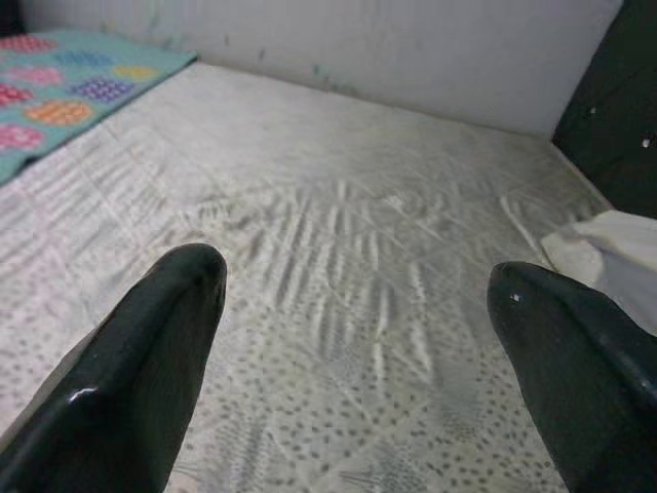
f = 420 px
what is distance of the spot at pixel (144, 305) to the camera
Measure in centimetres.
I'd say 7.1 centimetres.
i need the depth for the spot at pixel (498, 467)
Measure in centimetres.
That's 44.2 centimetres.
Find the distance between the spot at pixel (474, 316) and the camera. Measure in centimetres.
It's roughly 63.1 centimetres from the lens.
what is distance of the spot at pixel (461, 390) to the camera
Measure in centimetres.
That's 51.4 centimetres.
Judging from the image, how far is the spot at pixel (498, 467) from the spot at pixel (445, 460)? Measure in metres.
Around 0.059 metres, point to point.
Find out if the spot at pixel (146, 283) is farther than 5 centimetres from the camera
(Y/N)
Y.
